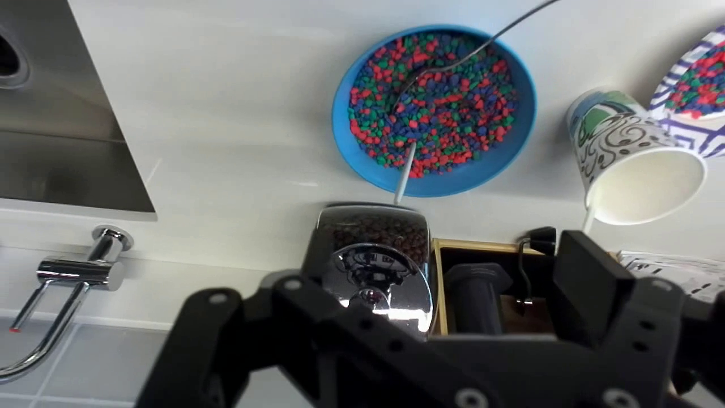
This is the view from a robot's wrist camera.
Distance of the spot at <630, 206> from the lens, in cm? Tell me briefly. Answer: The spot at <630, 206> sits 36.6cm from the camera.
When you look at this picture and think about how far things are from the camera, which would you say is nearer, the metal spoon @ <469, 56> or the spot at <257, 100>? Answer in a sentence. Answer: The nearer to the camera, of the metal spoon @ <469, 56> and the spot at <257, 100>, is the metal spoon @ <469, 56>.
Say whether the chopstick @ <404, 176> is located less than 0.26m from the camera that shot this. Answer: no
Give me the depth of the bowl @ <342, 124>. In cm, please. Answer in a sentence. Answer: From where the picture was taken, the bowl @ <342, 124> is about 37.6cm away.
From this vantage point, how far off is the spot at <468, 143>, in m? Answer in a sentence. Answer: The z-distance from the camera to the spot at <468, 143> is 0.407m.
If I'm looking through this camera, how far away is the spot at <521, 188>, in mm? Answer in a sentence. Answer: From the viewpoint of this photo, the spot at <521, 188> is 492mm away.
